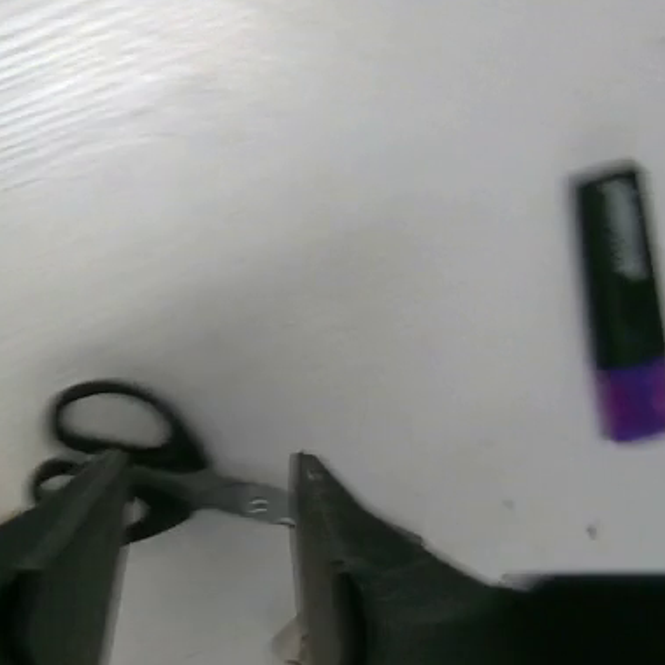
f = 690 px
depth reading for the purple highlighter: 24.2 centimetres.
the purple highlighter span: 10.3 centimetres.
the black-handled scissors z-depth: 26.0 centimetres.
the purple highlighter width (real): 2.5 centimetres.
